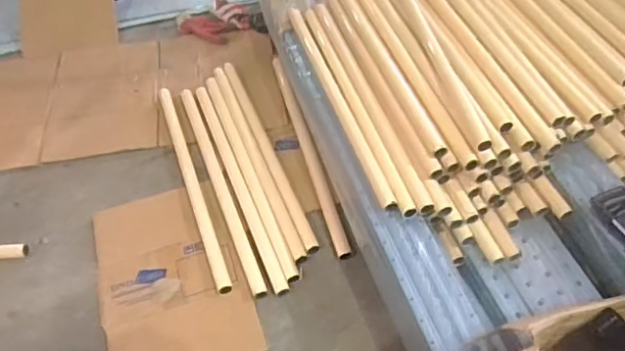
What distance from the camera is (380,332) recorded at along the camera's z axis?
0.963 m

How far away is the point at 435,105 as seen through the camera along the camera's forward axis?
38.49 inches

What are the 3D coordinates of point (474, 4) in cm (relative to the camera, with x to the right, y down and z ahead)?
(33.4, -35.2, 114.2)

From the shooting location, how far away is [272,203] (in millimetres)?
1121

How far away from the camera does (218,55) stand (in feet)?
4.649

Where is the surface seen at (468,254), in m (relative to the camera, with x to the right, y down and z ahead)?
(0.269, 0.136, 0.955)

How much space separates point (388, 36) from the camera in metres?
1.114

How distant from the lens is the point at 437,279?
0.848 m

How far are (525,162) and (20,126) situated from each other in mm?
1131

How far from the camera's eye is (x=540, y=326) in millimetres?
662

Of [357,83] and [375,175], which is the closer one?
[375,175]

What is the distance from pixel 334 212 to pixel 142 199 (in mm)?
403

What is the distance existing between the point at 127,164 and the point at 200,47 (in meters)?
0.398

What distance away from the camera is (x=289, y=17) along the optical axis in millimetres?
1251

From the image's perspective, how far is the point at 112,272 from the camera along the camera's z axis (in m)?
1.045

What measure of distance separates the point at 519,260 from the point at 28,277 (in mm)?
895

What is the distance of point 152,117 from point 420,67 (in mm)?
642

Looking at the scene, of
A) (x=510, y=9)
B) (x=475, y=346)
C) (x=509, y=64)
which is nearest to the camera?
(x=475, y=346)

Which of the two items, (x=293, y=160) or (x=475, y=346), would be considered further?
(x=293, y=160)

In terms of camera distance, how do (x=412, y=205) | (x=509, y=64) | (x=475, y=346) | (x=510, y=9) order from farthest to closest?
(x=510, y=9) > (x=509, y=64) > (x=412, y=205) > (x=475, y=346)

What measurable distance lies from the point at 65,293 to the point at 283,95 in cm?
64.0

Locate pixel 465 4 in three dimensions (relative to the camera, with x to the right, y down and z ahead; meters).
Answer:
(0.316, -0.352, 1.141)
